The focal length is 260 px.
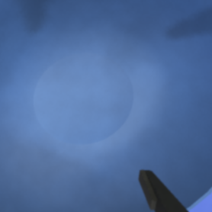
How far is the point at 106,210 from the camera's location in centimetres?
19.6

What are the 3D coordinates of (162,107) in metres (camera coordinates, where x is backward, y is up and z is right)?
(-0.193, -0.002, 0.039)

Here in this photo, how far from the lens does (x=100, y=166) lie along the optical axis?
207 mm

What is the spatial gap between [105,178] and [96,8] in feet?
0.415

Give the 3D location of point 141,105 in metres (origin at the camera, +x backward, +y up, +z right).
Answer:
(-0.196, 0.000, 0.025)

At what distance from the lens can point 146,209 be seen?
0.630 ft

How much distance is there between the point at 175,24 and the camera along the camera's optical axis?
15.2cm

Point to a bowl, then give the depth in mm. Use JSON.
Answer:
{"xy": [92, 95], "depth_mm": 186}

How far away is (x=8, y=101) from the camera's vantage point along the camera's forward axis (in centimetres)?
17.0

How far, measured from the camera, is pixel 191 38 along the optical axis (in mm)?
155

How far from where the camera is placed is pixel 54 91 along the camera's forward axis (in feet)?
0.587

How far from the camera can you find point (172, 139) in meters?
0.195
